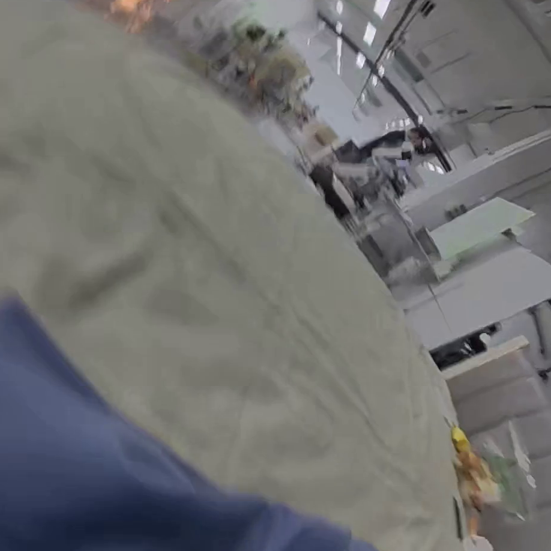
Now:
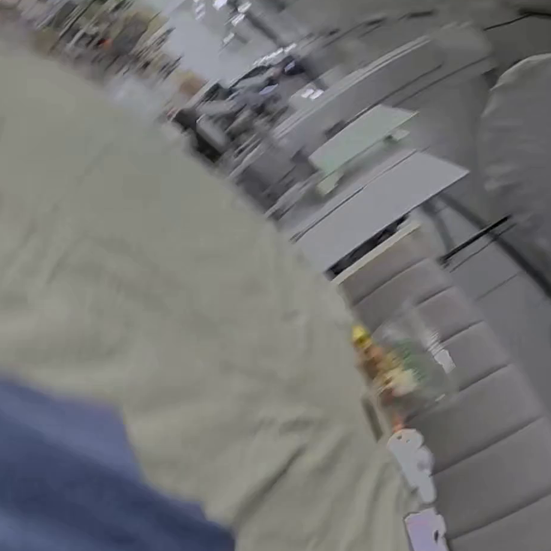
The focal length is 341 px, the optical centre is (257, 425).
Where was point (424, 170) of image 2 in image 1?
[535, 273]
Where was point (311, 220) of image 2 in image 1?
[423, 298]
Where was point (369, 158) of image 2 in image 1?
[485, 249]
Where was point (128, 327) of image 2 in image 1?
[338, 426]
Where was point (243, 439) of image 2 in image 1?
[389, 533]
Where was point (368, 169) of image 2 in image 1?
[484, 259]
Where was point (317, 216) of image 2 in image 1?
[429, 296]
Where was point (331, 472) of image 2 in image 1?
out of view
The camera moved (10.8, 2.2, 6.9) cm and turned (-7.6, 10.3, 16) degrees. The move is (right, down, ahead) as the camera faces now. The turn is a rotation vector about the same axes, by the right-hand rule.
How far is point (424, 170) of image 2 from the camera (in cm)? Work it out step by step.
In image 1: (535, 273)
Lens distortion: too large to triangulate
Depth ≈ 222.5 cm
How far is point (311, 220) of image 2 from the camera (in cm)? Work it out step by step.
In image 1: (423, 298)
Lens distortion: too large to triangulate
Depth ≈ 318.1 cm
